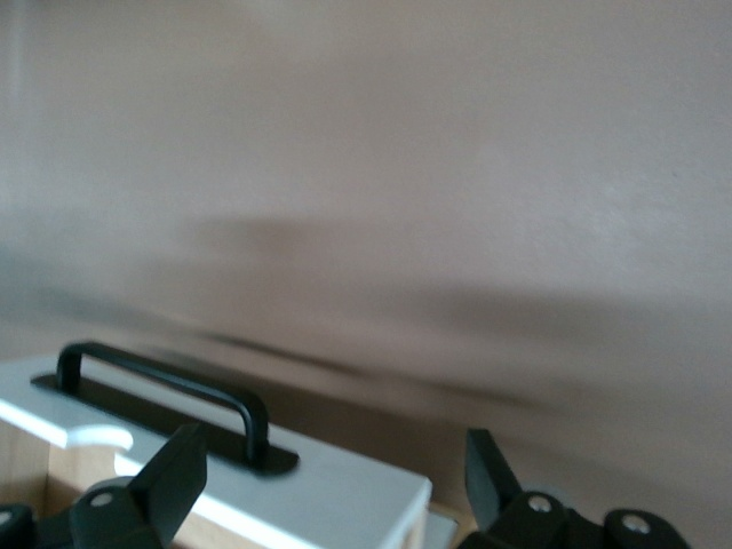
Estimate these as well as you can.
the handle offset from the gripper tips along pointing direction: 71 mm
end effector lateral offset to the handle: left 52 mm
